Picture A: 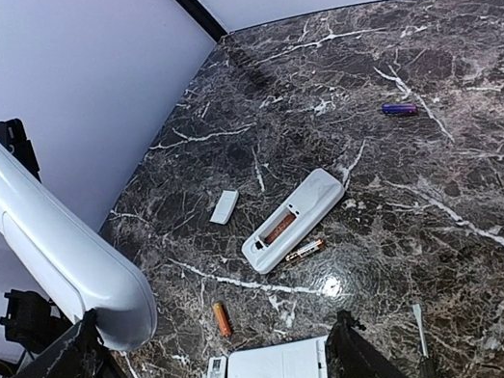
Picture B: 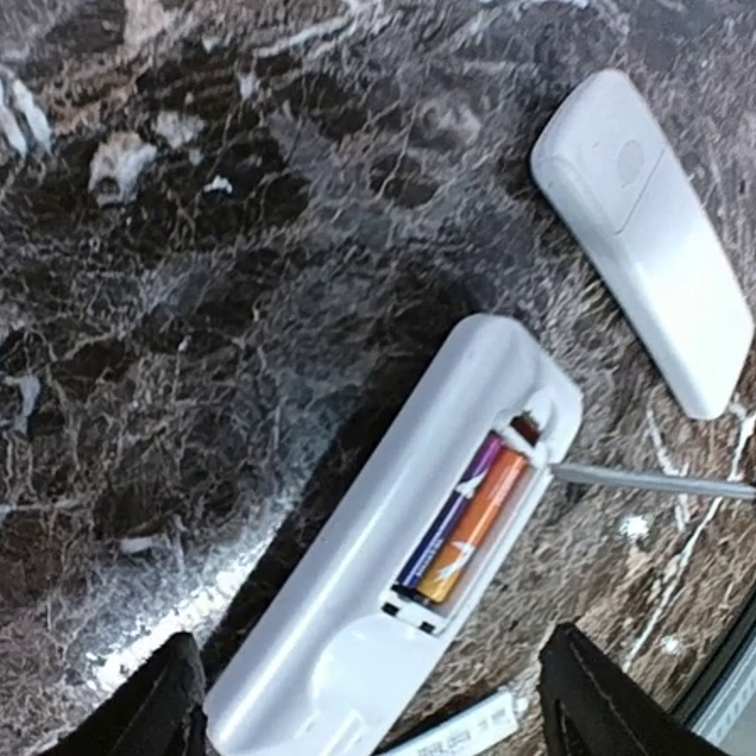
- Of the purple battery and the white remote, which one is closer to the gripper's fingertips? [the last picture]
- the purple battery
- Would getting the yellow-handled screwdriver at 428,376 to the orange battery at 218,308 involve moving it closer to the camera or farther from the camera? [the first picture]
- farther
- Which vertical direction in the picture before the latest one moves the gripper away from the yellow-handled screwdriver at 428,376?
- up
